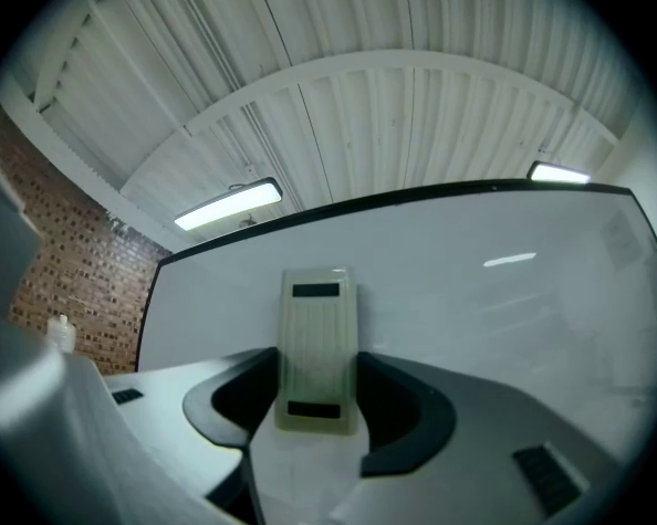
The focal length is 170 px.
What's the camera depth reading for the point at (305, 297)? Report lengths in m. around 0.102 m
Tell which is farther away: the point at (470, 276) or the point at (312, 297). the point at (470, 276)
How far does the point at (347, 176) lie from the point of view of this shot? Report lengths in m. around 1.474 m
